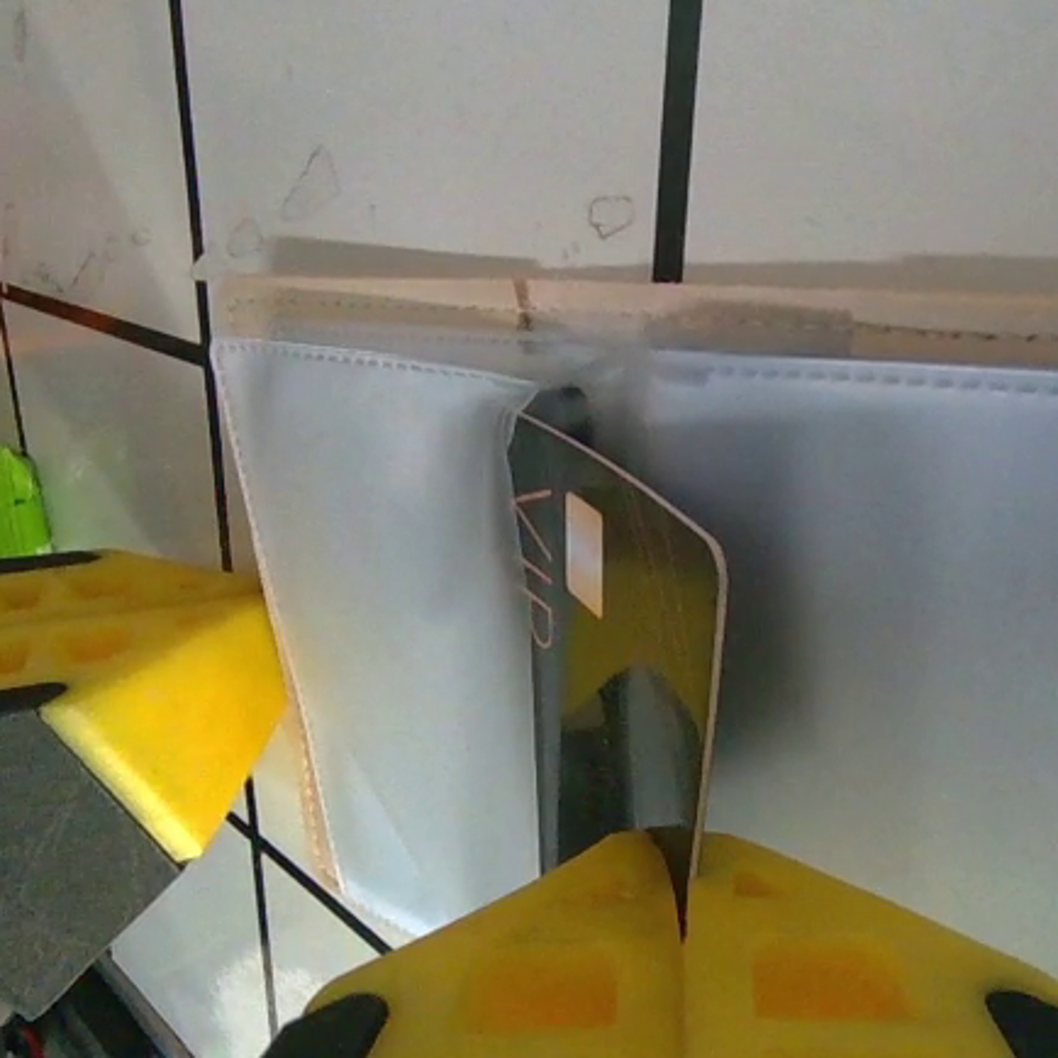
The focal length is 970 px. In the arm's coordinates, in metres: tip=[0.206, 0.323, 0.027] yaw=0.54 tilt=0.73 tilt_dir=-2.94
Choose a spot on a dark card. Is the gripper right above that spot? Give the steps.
Dark card: pixel (622, 649)
Spot straight below the gripper: (765, 829)
Offset right in the picture ≈ -0.010 m
Offset up in the picture ≈ 0.021 m
Picture right, in the arm's axes = (cos(yaw), sin(yaw)) = (cos(0.54), sin(0.54)) = (0.858, 0.514)
Picture up, in the arm's axes = (-sin(yaw), cos(yaw)) = (-0.514, 0.858)
Move = offset right × picture right + offset up × picture up = -0.010 × (0.858, 0.514) + 0.021 × (-0.514, 0.858) = (-0.019, 0.013) m
Target = tip + move = (0.206, 0.323) + (-0.019, 0.013) = (0.187, 0.336) m
Length of the move = √((-0.019)² + 0.013²) = 0.023 m
Lined up (within 0.02 m)? 0.023 ≥ 0.02, so no
